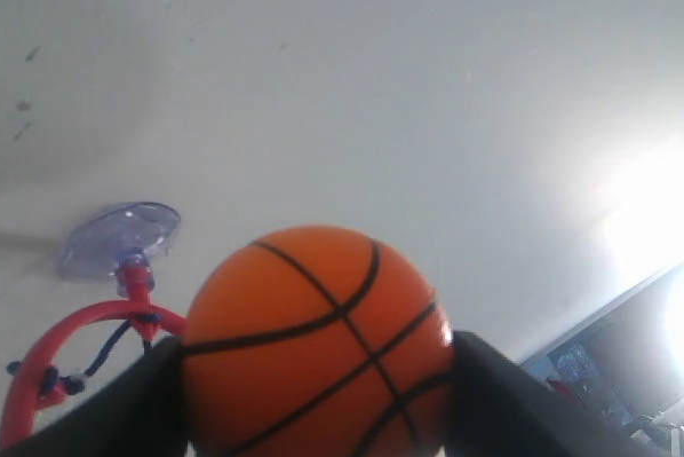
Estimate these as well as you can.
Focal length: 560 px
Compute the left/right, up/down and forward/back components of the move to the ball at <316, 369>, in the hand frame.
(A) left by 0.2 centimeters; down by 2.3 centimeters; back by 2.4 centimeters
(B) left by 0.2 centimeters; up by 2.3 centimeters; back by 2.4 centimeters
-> (B) left by 0.2 centimeters; up by 2.3 centimeters; back by 2.4 centimeters
